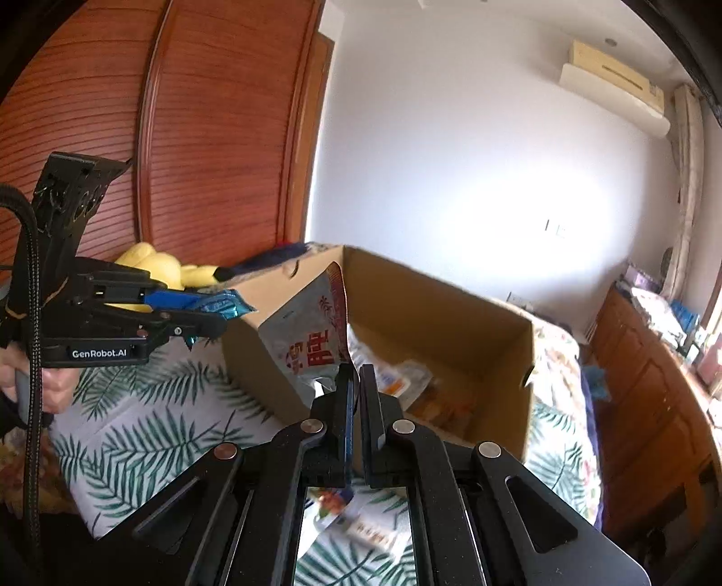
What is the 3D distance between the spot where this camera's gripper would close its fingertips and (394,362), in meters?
0.269

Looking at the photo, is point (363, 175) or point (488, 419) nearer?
point (488, 419)

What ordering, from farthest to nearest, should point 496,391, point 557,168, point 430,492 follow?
point 557,168
point 496,391
point 430,492

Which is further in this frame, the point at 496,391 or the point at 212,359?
the point at 212,359

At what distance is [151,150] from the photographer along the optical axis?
1.877 ft

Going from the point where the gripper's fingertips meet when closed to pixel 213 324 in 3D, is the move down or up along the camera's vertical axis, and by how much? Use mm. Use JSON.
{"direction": "up", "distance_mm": 19}

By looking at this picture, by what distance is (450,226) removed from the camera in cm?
182.7

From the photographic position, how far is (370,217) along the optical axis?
208.8 centimetres

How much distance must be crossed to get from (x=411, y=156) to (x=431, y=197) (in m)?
0.328

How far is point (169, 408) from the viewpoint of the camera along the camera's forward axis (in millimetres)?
246

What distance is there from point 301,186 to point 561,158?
1.938 m

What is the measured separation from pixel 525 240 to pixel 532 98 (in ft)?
3.331

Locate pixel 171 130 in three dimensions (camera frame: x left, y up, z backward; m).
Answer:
(0.554, 0.511, -0.596)

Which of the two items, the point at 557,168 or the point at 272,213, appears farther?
the point at 557,168

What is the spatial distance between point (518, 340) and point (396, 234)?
182.1 cm

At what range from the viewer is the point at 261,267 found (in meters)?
1.004

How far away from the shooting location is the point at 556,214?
4.669 ft

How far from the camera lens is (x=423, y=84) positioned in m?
1.475

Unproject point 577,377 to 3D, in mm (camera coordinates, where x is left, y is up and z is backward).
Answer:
(-852, -301, -766)

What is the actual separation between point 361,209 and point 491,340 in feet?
6.267

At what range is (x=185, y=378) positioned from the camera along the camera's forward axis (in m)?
0.290

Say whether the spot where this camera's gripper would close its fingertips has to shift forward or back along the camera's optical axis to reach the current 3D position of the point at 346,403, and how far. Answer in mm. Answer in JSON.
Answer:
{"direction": "back", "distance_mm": 35}

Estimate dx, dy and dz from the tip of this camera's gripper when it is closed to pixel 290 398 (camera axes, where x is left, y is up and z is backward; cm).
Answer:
(5.7, -5.3, -10.4)

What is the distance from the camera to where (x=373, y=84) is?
63.68 inches

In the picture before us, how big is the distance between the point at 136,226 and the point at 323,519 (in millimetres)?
909

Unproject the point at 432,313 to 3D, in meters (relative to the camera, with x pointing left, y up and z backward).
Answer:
(-0.110, -0.022, -0.378)

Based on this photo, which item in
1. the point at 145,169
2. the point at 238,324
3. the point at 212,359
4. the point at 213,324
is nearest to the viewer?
the point at 213,324
